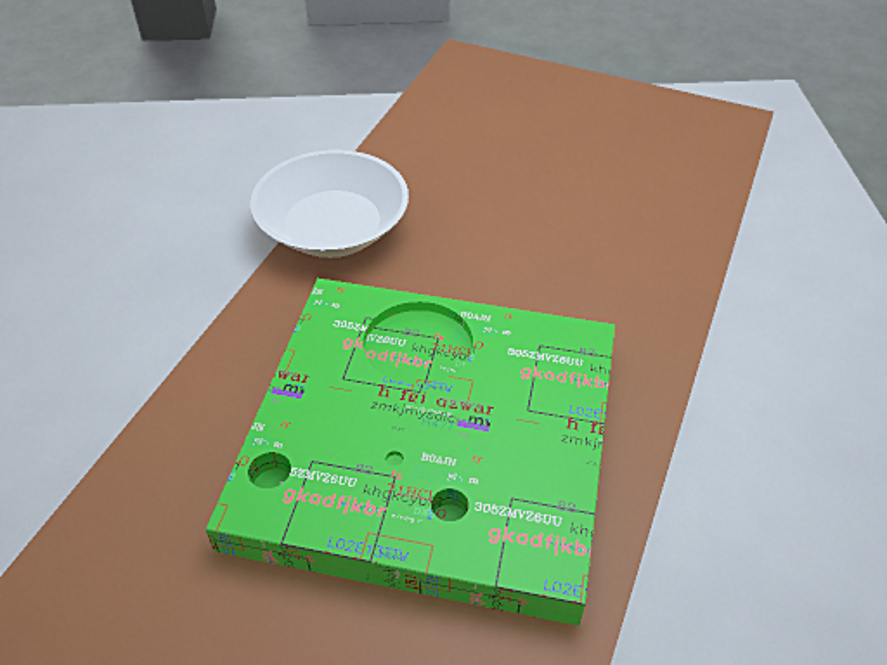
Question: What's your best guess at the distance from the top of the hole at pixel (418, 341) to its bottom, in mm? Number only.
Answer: 7

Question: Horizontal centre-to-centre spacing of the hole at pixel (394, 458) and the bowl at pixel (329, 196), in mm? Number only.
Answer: 181

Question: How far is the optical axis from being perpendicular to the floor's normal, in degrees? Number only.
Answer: 48

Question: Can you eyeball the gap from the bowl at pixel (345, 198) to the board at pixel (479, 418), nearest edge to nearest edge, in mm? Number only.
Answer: 18

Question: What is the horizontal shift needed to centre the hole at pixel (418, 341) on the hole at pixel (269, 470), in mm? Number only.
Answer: 98

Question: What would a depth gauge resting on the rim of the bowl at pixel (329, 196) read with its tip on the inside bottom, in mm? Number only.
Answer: 18

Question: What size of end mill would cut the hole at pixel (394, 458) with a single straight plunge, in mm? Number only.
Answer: 8

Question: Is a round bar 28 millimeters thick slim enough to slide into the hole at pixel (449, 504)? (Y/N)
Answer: N

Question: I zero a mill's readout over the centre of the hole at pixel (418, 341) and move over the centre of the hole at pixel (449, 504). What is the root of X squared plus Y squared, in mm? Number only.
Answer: 94

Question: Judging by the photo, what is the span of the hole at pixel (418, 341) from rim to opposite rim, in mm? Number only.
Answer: 54

